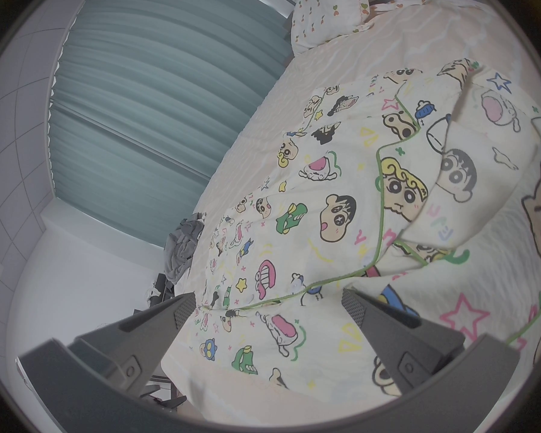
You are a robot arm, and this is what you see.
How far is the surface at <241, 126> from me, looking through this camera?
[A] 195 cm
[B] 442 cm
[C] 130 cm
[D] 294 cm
[C] 130 cm
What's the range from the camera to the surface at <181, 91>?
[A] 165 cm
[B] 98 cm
[B] 98 cm
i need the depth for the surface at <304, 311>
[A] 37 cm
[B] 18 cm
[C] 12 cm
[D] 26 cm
[C] 12 cm
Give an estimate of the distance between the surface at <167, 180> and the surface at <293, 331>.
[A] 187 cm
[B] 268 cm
[A] 187 cm
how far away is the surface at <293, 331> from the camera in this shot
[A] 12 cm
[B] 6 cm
[A] 12 cm
